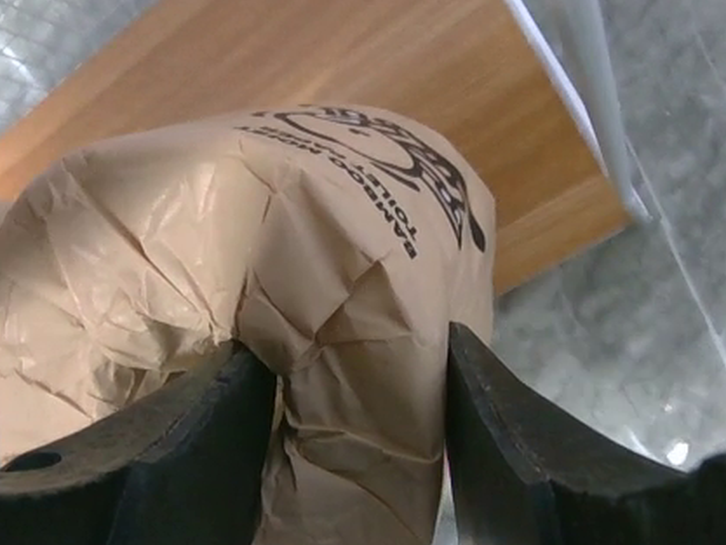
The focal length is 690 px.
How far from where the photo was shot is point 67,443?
0.083 metres

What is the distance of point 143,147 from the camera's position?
12.4 cm

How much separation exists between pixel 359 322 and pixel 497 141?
14.7 centimetres

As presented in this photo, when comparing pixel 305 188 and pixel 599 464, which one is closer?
pixel 599 464

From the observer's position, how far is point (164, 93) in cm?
30.7

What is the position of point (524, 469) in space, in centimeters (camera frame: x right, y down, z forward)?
(1.7, 2.0, 7.1)

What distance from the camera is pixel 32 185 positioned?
0.426ft

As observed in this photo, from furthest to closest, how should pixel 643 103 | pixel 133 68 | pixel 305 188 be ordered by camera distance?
pixel 133 68 → pixel 643 103 → pixel 305 188

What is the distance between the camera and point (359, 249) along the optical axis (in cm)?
11.5

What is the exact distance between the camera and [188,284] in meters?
0.124

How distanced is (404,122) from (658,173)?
0.109 m

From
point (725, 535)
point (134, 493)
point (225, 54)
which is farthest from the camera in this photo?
point (225, 54)

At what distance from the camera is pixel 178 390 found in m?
0.102

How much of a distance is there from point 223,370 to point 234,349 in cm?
1.1

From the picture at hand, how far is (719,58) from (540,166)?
0.229 ft

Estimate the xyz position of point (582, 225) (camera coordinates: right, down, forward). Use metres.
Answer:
(0.075, -0.016, 0.233)

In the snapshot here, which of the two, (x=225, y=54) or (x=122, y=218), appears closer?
(x=122, y=218)

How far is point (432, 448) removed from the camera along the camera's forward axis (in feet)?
0.406

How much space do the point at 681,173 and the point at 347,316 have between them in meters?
0.165

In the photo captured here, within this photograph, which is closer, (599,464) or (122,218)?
(599,464)

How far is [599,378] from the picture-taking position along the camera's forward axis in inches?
9.55

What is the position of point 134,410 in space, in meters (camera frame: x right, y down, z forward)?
(-0.031, 0.019, 0.095)
